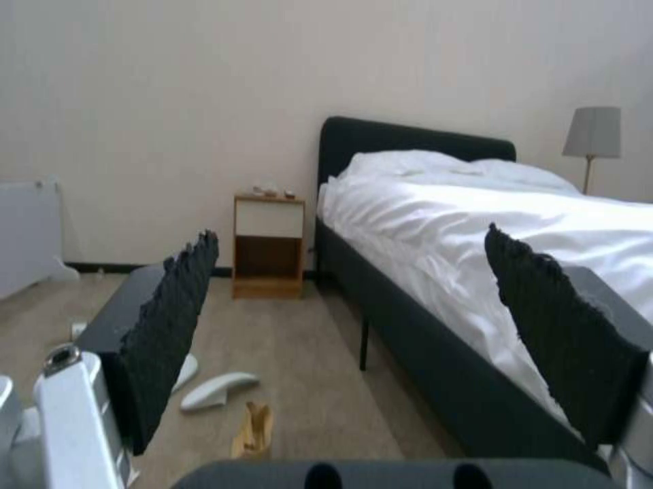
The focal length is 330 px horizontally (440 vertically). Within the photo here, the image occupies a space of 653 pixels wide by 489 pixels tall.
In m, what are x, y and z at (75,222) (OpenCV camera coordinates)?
(-1.483, -0.104, 1.936)

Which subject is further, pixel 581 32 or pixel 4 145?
pixel 581 32

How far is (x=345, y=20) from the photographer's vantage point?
2075 mm

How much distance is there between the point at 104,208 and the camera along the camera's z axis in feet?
6.420

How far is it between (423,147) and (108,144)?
1.965 metres

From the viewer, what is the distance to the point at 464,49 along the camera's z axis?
7.415 ft

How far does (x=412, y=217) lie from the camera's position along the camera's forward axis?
0.879m

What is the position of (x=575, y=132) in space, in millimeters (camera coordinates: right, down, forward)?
(1704, -582, 2243)

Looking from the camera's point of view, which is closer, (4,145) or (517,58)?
(4,145)

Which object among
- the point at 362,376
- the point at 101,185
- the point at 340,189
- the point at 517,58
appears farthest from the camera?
the point at 517,58

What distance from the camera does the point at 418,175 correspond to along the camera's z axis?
1.766 m

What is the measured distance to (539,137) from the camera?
2.493 metres

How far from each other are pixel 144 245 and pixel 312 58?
136.3 cm

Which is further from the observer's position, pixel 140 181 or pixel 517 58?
pixel 517 58

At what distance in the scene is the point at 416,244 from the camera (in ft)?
2.778

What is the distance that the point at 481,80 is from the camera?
2323 millimetres

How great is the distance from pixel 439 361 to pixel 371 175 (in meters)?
1.112

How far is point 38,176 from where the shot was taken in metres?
1.868

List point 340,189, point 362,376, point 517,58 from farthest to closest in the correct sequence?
point 517,58, point 340,189, point 362,376

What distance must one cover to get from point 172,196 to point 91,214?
1.515 feet

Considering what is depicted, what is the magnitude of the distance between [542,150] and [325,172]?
1.715 meters

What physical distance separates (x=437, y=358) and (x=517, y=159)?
2213 mm

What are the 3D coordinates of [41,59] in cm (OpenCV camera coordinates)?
(-155.1, -76.4, 179.4)
